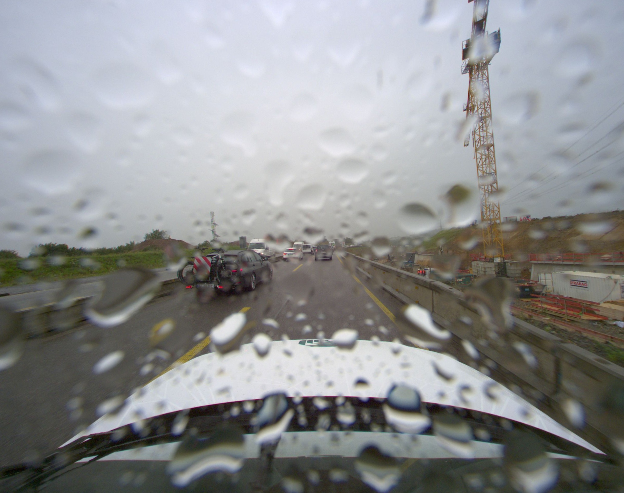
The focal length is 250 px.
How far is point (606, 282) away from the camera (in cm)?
2222

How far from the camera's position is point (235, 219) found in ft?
23.5

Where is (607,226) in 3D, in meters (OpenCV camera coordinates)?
(65.11, -4.29, 53.76)

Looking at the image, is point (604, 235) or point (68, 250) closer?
point (604, 235)

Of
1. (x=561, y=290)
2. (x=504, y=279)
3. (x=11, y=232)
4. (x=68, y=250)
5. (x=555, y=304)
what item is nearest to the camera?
(x=11, y=232)

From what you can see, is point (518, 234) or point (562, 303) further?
point (518, 234)

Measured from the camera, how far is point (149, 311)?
6.34 m

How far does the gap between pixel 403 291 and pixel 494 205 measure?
3591 cm

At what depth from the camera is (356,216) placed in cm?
3073

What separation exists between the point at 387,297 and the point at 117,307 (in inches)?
277

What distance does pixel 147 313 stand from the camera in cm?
632

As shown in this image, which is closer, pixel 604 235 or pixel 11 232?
pixel 11 232

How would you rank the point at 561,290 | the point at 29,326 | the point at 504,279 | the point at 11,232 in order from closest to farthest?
the point at 29,326
the point at 11,232
the point at 561,290
the point at 504,279

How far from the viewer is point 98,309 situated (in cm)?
598

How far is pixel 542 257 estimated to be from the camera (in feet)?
132

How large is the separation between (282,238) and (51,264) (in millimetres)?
18476

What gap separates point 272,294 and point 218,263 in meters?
1.89

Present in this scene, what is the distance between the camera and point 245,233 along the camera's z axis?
23.7 feet

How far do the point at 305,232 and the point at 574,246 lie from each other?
69.4 m

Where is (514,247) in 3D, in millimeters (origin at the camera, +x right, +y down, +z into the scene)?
(59579, 426, 72351)

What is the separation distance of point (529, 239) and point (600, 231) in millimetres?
17787

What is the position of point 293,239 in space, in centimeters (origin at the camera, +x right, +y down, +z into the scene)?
(-185, -69, 2546)

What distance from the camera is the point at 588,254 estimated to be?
3457cm
